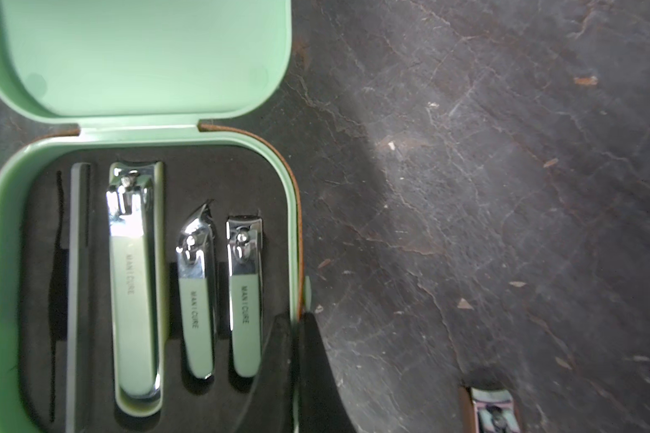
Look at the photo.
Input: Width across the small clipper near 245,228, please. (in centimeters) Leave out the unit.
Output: 1.1
